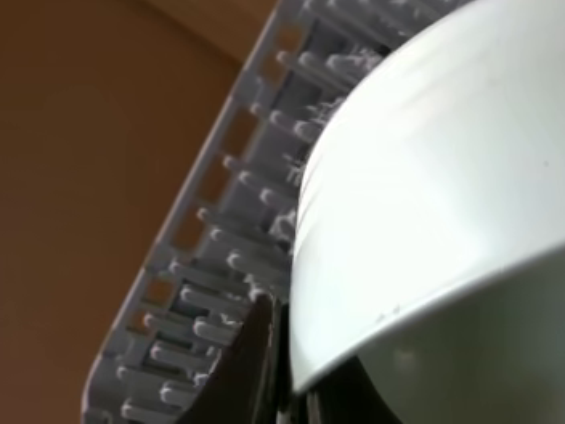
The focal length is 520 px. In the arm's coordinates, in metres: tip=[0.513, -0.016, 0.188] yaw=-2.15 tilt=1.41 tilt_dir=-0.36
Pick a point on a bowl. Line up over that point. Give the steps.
Bowl: at (552, 167)
Where the gripper would land: (550, 421)
Gap right in the picture ~ 0.055 m
Gap up in the picture ~ -0.007 m (measured parallel to the ground, though from here the point appears above the landing spot)
Picture right, in the arm's axes = (cos(yaw), sin(yaw)) = (cos(-2.15), sin(-2.15)) = (-0.547, -0.837)
Picture up, in the arm's axes = (-sin(yaw), cos(yaw)) = (0.837, -0.547)
Move = gap right * picture right + gap up * picture up = 0.055 * (-0.547, -0.837) + (-0.007) * (0.837, -0.547) = (-0.036, -0.042) m
Goal = tip + move = (0.513, -0.016) + (-0.036, -0.042) = (0.477, -0.058) m
Length of the move = sqrt((-0.036)**2 + (-0.042)**2) = 0.055 m
Lined up before moving (within 0.02 m)? 0.055 >= 0.02, so no
